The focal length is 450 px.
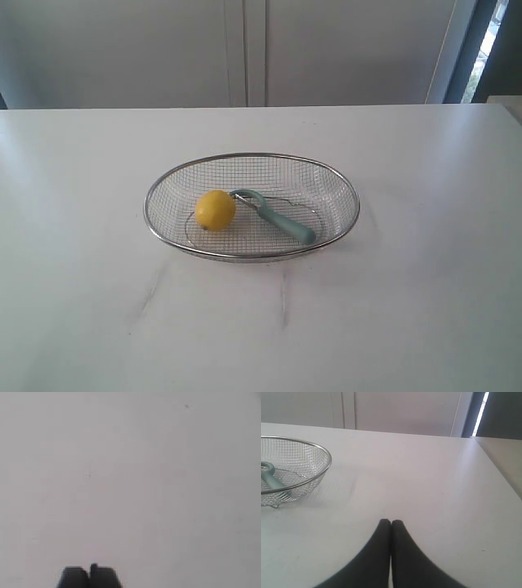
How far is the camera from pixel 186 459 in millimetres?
361

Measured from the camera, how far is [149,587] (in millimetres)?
274

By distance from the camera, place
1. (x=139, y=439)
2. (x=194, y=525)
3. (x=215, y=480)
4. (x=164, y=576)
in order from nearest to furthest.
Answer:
(x=164, y=576)
(x=194, y=525)
(x=215, y=480)
(x=139, y=439)

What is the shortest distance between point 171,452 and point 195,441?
25 millimetres

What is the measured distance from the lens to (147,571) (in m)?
0.283

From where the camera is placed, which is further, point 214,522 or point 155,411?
point 155,411

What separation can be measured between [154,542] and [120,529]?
2.5 centimetres

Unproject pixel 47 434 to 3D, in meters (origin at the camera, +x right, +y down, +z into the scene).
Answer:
(-0.073, -0.048, 0.390)

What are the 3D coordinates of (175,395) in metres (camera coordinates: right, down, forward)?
(0.041, -0.089, 0.430)

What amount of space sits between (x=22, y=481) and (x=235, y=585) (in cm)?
17.2

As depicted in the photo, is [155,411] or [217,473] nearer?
[217,473]

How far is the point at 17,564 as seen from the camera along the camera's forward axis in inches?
11.28

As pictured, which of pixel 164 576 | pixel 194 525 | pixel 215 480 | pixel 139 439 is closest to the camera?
pixel 164 576

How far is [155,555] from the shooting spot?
0.292 meters

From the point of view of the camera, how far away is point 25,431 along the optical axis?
0.395 metres

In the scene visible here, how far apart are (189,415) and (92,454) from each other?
0.097 m

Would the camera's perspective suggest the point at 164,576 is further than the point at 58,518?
No

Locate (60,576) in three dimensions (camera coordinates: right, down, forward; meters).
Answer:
(-0.044, 0.054, 0.279)

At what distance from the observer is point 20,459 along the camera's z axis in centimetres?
36.5

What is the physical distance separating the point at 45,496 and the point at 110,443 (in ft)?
0.256

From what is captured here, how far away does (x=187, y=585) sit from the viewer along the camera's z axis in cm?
27.5

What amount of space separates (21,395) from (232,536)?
254 millimetres

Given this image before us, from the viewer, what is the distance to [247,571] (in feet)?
0.930
